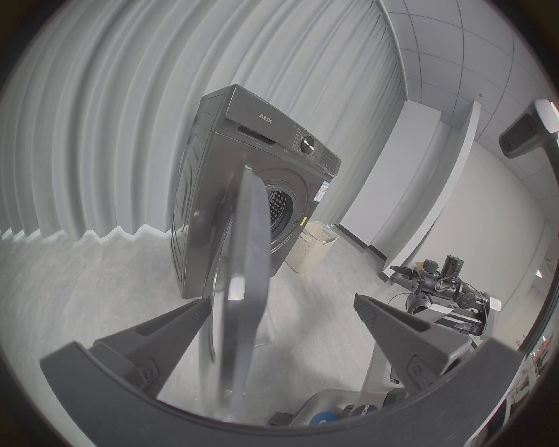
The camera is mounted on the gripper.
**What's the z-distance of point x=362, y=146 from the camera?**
I'd estimate 1716 millimeters.

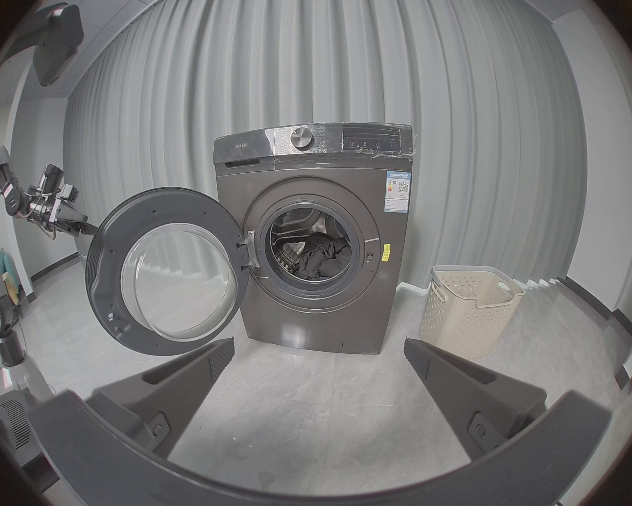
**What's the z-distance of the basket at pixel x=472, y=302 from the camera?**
I'd estimate 485 millimeters.

